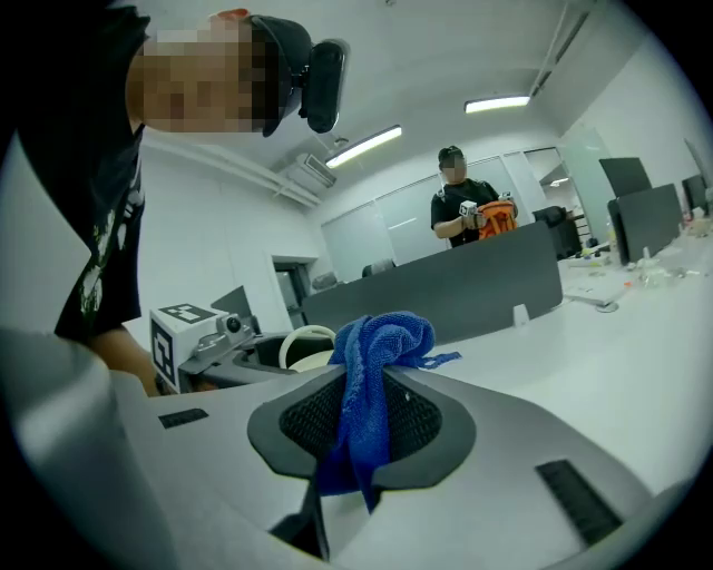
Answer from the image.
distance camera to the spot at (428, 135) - 207.6 centimeters
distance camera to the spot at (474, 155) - 192.9 centimeters
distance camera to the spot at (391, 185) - 246.5 centimeters
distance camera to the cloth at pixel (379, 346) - 9.8 centimeters
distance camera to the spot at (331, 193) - 282.4 centimeters
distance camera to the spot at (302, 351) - 17.1 centimeters
